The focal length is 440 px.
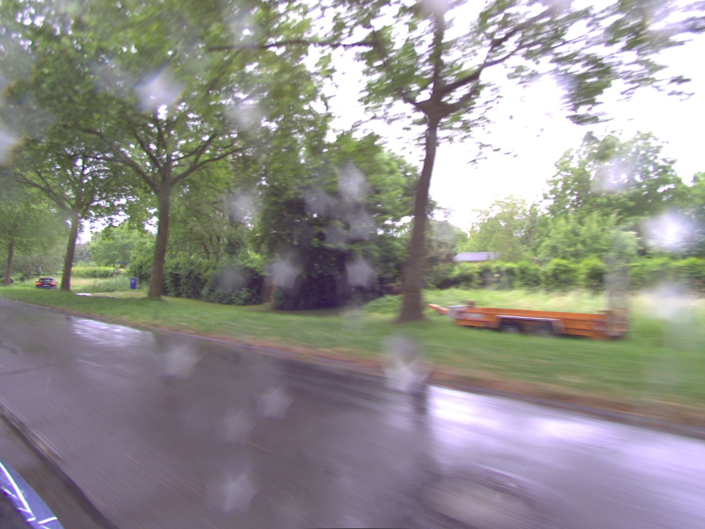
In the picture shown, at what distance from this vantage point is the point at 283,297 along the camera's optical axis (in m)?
27.6

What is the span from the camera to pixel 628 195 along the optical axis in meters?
45.3

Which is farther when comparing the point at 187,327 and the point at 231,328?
the point at 187,327

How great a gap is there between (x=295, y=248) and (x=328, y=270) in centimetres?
398

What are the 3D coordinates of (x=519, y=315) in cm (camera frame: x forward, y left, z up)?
(1287, -491, -147)

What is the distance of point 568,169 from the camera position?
4769 centimetres

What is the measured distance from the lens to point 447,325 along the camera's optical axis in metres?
9.16

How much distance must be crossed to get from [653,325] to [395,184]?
56.3 ft

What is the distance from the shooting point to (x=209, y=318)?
11046mm

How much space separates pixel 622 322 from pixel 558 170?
1572 inches

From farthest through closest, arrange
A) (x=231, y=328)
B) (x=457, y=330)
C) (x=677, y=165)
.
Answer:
(x=677, y=165) > (x=231, y=328) > (x=457, y=330)

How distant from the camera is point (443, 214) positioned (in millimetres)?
25946

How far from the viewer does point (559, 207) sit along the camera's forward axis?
52130 millimetres

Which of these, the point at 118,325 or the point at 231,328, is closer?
the point at 231,328

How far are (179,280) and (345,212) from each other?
23.1 metres

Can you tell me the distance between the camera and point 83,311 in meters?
15.3

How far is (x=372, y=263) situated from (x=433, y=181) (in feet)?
44.7

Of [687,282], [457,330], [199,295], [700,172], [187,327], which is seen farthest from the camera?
[700,172]

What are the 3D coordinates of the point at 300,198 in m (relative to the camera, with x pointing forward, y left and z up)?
(24.30, 2.88, 3.55)

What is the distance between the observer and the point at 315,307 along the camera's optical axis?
2543cm

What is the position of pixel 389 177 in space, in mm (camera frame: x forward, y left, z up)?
(24886, -2105, 4790)

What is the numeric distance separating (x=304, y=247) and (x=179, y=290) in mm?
19185

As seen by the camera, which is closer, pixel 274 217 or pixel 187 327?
pixel 187 327
